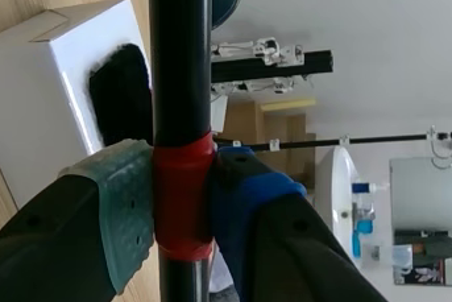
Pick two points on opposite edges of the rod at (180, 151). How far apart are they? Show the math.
Actual size ≈ 1.3 cm
Edges: (153, 151), (211, 151)
Size in pixels = 211 - 153 = 58 px
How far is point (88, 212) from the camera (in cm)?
9.4
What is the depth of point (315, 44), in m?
2.121
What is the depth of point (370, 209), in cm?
252.1
